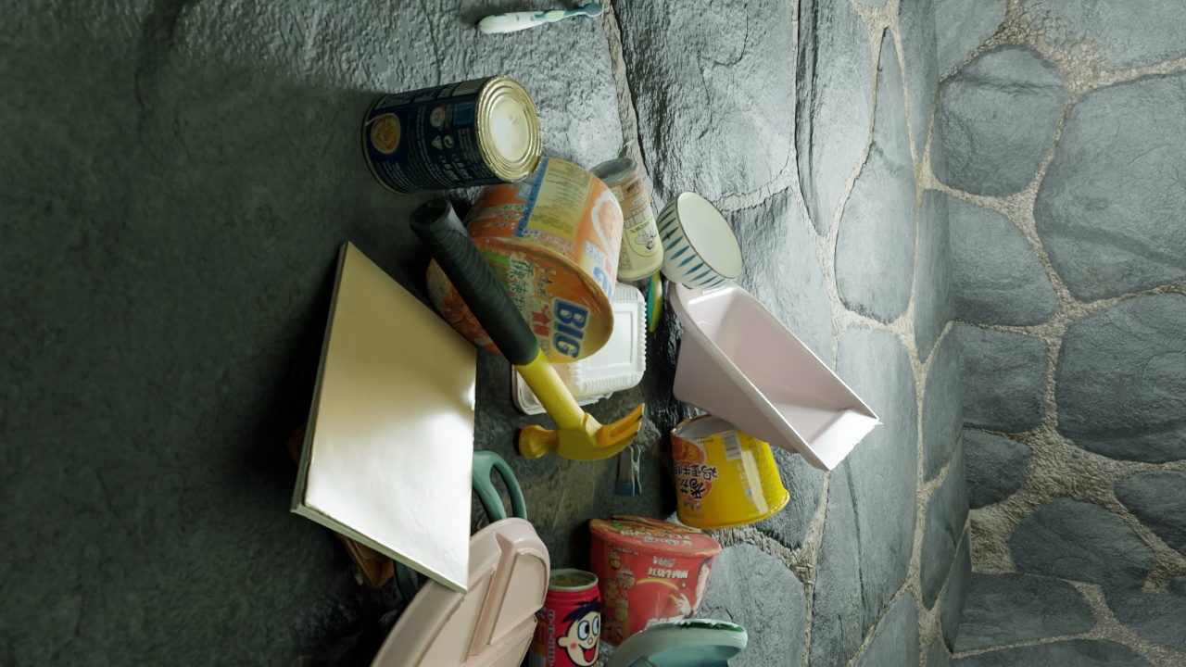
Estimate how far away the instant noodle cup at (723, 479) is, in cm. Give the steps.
Edges: (676, 495), (789, 496)
Real size ~ 13.7 cm
Apparent size = sqrt((789 - 676)**2 + (496 - 495)**2) = 113 px
Focal length ~ 850 px
Depth = focal length * real size / apparent size = 850 * 13.7 / 113 = 103.1 cm
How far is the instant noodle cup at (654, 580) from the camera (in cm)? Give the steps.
Edges: (590, 550), (721, 550)
Real size ~ 13.4 cm
Apparent size = 721 - 590 = 131 px
Depth = focal length * real size / apparent size = 850 * 13.4 / 131 = 86.9 cm
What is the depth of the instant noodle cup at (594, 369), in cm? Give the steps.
Edges: (514, 405), (644, 299)
Real size ~ 16.3 cm
Apparent size = sqrt((644 - 514)**2 + (405 - 299)**2) = 168 px
Depth = focal length * real size / apparent size = 850 * 16.3 / 168 = 82.5 cm
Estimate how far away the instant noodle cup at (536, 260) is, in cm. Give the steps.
Edges: (554, 157), (554, 363)
Real size ~ 16.7 cm
Apparent size = 363 - 157 = 206 px
Depth = focal length * real size / apparent size = 850 * 16.7 / 206 = 68.9 cm
